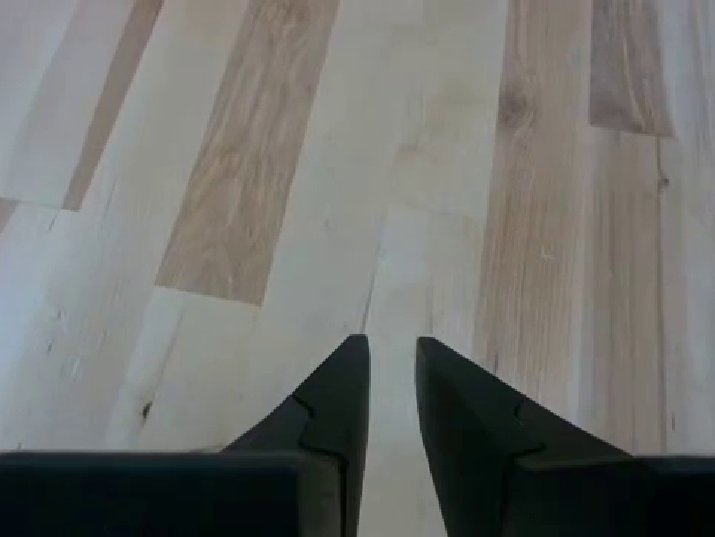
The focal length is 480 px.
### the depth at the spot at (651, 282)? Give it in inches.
around 8.1 in

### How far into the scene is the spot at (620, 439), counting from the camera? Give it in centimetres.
around 18.4 cm

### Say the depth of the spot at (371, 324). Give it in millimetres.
around 196 mm

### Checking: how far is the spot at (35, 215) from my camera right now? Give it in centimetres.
around 20.8 cm

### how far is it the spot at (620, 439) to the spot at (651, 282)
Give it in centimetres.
around 6.7 cm

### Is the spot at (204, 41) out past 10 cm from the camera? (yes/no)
yes

